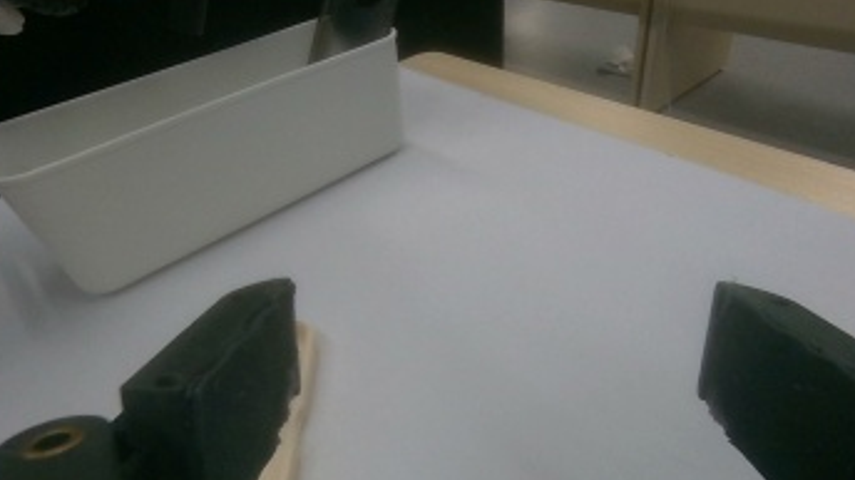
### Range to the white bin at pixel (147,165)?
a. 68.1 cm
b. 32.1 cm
b

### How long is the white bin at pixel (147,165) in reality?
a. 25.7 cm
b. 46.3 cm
a

